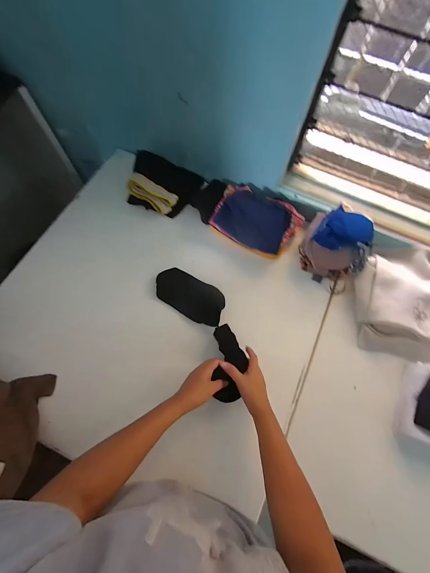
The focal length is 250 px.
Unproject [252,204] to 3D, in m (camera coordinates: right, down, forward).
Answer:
(0.103, -0.214, 0.656)

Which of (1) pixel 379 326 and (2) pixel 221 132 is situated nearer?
(1) pixel 379 326

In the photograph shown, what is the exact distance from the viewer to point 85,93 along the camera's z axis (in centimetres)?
68.1

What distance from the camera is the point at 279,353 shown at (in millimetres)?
577

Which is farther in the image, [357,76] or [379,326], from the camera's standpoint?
[357,76]

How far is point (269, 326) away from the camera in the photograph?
1.962 feet

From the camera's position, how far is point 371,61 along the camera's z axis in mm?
665

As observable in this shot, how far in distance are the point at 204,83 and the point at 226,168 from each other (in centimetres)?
21.2

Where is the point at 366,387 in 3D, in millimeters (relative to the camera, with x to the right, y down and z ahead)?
(384, 257, 596)

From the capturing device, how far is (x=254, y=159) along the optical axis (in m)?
0.766

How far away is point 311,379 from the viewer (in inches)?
27.42

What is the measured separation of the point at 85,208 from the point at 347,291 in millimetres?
745

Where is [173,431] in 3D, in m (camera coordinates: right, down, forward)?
(-0.092, 0.331, 0.545)

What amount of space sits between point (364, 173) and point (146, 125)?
64.7cm

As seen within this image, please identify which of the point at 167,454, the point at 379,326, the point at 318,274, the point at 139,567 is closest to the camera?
the point at 139,567

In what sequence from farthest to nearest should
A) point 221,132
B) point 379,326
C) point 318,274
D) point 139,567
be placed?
point 221,132
point 318,274
point 379,326
point 139,567

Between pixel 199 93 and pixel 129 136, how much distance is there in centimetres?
23.3

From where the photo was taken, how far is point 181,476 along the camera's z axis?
0.510 m

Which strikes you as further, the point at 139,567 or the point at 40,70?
the point at 40,70

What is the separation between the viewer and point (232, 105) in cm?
71.1

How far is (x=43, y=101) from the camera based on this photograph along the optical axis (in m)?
0.673

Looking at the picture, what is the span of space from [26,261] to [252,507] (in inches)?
30.24

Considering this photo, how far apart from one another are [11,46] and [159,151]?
36.2cm
